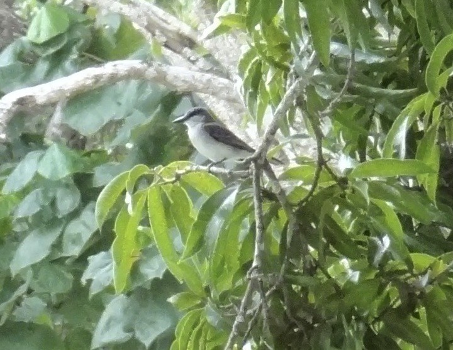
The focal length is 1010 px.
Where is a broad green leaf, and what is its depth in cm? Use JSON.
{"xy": [168, 242], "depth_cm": 173.8}
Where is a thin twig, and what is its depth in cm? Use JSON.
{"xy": [279, 117], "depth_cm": 165.9}
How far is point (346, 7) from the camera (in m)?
1.597
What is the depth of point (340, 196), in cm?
167.6
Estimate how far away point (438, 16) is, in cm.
168.0
